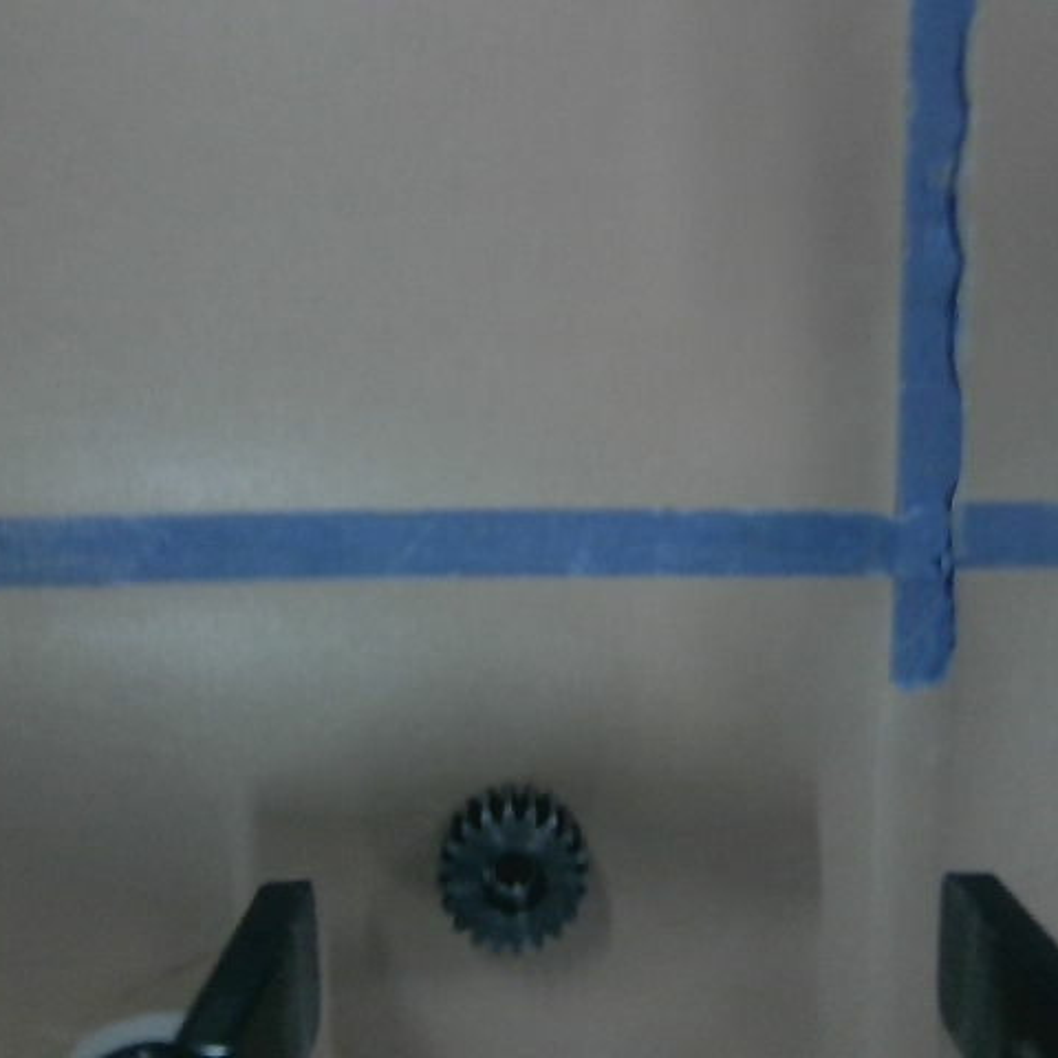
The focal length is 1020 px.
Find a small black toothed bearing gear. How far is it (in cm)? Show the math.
Pixel: (514, 871)
Edges: (513, 787), (513, 951)
Span in pixels = 951 − 787 = 164 px
True span ≈ 2.3 cm
Depth = focal length × true span ÷ span in pixels = 1020 × 2.3 ÷ 164 = 14.3 cm
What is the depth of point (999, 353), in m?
0.152
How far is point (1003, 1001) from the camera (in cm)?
12.5
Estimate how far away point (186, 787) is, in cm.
15.3
